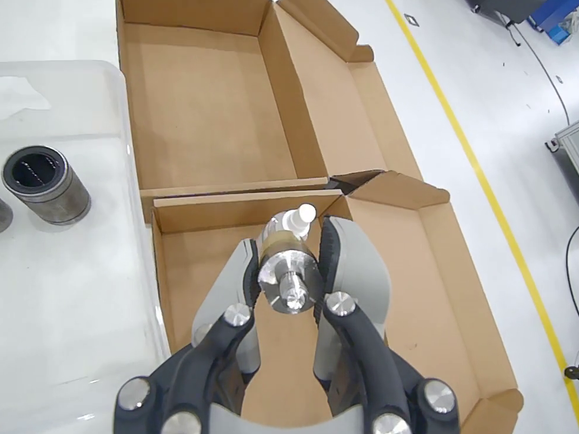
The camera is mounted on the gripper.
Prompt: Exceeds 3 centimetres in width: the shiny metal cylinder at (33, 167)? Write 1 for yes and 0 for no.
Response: 1

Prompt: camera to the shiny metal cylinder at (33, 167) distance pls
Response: Approximately 9.8 inches.

